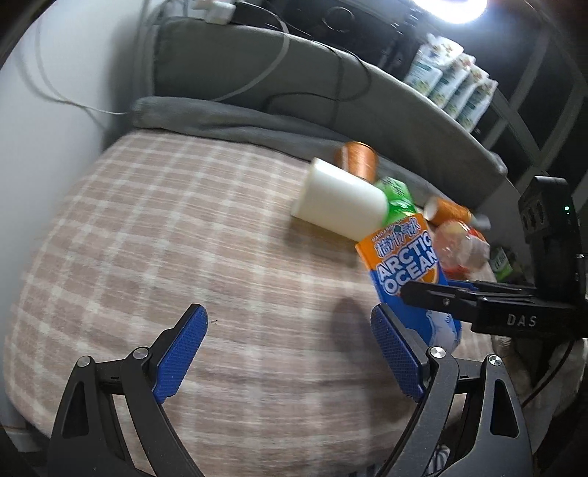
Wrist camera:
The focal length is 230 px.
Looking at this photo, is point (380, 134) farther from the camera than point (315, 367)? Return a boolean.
True

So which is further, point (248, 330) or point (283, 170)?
point (283, 170)

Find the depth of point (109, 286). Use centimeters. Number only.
14.9

